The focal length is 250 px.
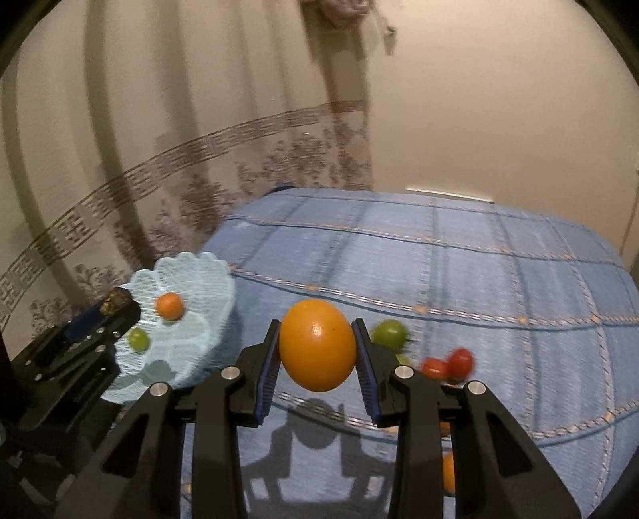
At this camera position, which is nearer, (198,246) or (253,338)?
(253,338)

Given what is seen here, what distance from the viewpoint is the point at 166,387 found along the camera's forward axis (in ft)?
0.200

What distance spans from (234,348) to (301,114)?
623 millimetres

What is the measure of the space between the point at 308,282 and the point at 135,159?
1.014 feet

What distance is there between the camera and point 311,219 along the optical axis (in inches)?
16.43

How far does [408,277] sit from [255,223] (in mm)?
282

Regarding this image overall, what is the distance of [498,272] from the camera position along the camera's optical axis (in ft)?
0.847

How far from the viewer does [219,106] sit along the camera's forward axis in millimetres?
383

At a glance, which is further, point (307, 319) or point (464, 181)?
point (464, 181)

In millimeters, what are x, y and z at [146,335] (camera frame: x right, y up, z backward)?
(-213, -89, -244)

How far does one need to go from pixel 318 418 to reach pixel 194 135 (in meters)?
0.479

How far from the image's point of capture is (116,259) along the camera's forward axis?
0.263 metres

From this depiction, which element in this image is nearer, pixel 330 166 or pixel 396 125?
pixel 330 166

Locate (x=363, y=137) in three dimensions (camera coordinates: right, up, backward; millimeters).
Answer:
(201, 552, -957)

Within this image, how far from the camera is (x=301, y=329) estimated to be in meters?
0.098

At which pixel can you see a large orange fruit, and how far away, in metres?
(317, 345), 0.094 metres

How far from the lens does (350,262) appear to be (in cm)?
31.6

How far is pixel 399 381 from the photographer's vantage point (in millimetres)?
68

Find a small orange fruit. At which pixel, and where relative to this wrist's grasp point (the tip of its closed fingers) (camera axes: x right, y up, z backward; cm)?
(169,306), offset (-18.5, -1.6, -13.4)
